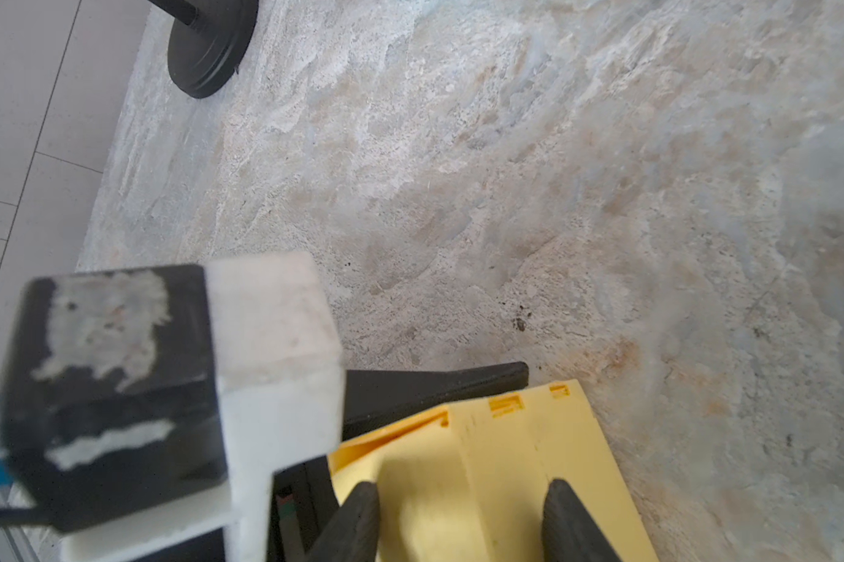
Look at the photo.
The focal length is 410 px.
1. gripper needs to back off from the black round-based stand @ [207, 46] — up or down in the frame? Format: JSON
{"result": "down"}
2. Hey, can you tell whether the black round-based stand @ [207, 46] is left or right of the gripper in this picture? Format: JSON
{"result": "left"}
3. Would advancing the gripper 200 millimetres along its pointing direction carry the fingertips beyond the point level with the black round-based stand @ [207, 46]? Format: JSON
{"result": false}
